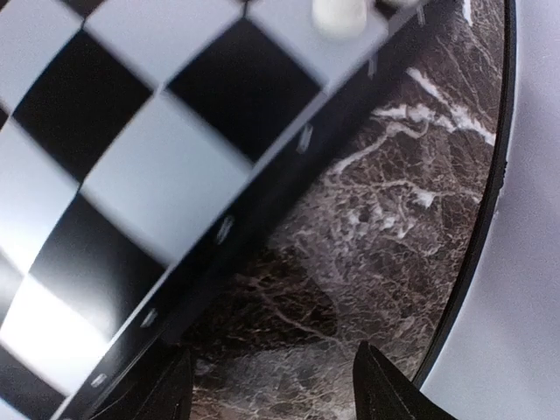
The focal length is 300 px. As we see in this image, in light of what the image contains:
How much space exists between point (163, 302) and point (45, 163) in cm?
5.4

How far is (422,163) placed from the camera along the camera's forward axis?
104mm

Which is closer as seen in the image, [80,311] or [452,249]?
[80,311]

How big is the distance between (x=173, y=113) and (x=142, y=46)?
0.022 metres

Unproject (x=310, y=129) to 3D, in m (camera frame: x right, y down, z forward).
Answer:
(0.012, -0.025, 0.089)

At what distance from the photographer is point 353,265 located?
10.4 cm

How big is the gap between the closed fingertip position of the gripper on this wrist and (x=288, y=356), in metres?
0.012

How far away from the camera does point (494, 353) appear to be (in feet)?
0.433

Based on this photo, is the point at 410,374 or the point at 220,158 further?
the point at 410,374

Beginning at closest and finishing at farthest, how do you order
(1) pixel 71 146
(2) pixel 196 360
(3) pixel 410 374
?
(1) pixel 71 146, (2) pixel 196 360, (3) pixel 410 374

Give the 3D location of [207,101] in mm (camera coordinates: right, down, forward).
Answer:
(-17, -29, 76)

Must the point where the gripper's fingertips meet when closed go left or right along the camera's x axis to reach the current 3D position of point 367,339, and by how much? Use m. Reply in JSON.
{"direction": "right", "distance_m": 0.038}

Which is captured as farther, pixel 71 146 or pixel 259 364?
pixel 259 364

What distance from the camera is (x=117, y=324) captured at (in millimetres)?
80

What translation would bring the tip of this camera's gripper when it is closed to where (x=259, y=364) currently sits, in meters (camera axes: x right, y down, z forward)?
(-0.005, 0.005, 0.009)

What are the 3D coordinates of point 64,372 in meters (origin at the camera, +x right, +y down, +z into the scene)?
(-0.073, 0.057, 0.077)

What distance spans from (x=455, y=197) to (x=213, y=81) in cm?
10.4

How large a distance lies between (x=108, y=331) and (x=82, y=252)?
0.026m

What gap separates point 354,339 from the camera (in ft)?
0.358

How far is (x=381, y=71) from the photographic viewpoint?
0.096 m

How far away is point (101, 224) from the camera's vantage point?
0.075 meters

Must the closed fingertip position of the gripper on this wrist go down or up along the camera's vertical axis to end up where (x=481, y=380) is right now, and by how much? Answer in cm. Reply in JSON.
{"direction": "down", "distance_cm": 5.2}

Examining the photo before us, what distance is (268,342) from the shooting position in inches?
4.00

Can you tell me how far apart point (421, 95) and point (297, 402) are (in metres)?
0.134

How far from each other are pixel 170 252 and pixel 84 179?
0.032 m

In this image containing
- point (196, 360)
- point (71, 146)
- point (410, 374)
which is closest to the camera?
point (71, 146)

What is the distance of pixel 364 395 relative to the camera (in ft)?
0.283
